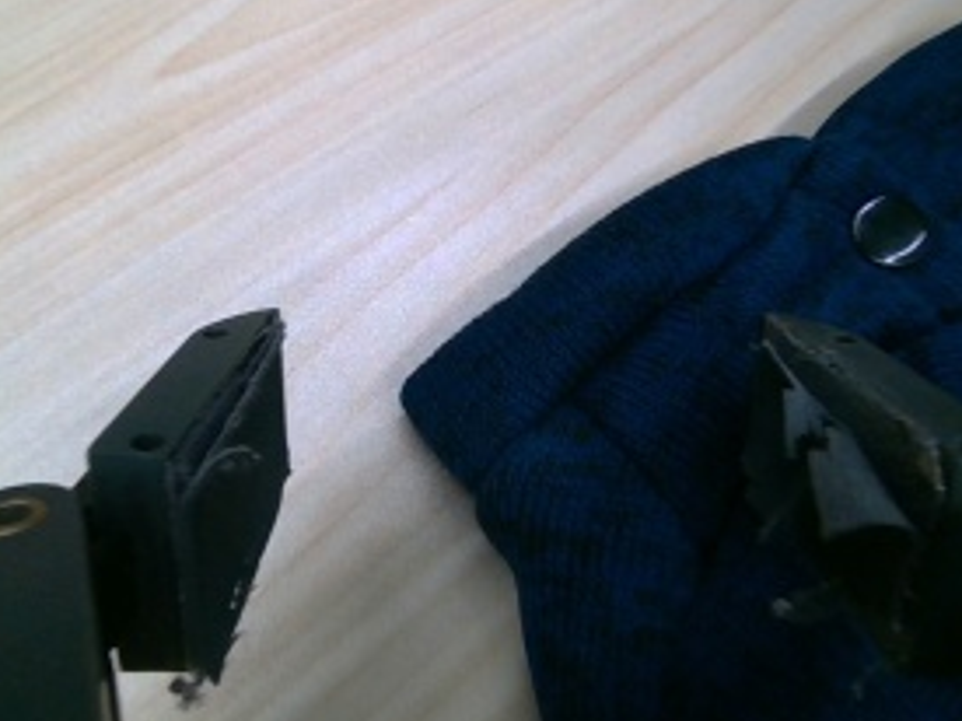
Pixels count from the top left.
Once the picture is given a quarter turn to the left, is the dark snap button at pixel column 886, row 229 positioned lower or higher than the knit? Higher
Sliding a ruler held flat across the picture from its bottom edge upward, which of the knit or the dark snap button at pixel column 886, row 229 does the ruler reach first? The knit
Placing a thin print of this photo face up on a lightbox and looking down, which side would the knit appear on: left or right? Right
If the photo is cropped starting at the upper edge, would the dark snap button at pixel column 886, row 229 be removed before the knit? Yes
